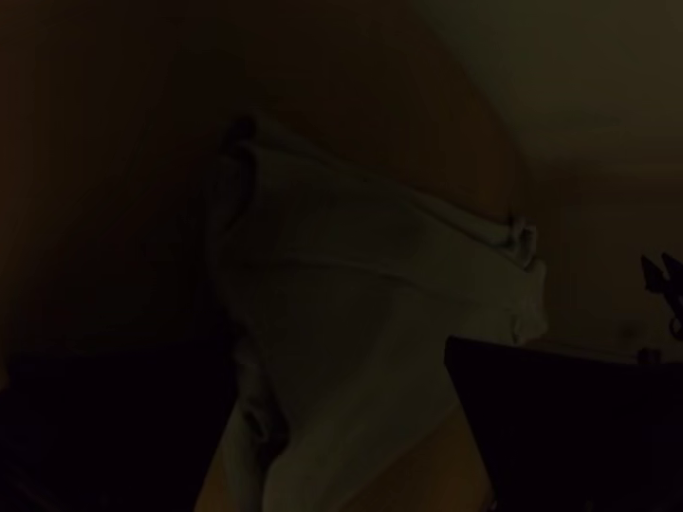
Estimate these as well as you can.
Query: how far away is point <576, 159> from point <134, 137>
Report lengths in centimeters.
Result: They're about 114.3 cm apart.
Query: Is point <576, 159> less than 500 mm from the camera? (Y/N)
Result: N
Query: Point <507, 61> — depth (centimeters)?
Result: Roughly 38.2 cm from the viewpoint.
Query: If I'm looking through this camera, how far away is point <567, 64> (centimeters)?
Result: Roughly 35.4 cm.
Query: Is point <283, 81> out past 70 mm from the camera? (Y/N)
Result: Y
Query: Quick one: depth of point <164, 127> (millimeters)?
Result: Close to 93 mm.
